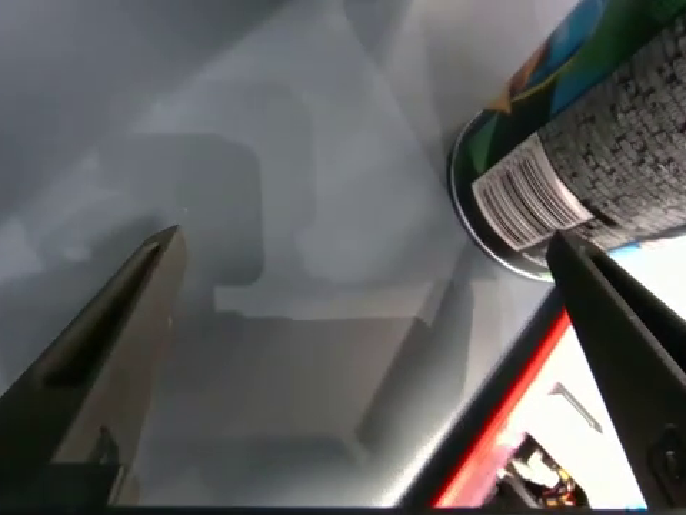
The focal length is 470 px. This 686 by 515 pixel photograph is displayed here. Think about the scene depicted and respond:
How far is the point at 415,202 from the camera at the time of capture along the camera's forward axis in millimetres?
156

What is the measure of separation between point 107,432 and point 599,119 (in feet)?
0.363

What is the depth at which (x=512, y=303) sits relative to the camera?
0.497ft

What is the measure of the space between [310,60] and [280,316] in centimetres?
9.1

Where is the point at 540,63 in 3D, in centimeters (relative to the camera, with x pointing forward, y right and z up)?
(11.5, 4.8, 4.7)

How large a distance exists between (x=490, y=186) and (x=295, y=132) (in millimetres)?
66

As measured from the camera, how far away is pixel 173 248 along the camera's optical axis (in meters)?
0.116

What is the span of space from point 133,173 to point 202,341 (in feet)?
0.185

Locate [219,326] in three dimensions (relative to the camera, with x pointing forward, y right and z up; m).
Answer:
(0.136, -0.036, -0.020)

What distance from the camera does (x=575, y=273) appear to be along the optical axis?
11.3 centimetres

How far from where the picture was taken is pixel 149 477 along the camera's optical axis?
0.401 feet

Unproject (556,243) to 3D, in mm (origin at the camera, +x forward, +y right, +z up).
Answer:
(123, 56, 4)

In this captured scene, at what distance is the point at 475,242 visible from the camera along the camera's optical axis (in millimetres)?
154

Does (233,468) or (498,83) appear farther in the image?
(498,83)

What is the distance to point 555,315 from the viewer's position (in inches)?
6.18

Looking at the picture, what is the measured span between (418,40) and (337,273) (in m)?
0.095

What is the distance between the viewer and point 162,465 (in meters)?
0.124

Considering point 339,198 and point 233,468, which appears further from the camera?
point 339,198

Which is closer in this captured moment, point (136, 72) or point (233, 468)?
point (233, 468)

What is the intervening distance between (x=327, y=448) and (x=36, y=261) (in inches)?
3.90

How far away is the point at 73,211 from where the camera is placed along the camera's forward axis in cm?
13.8
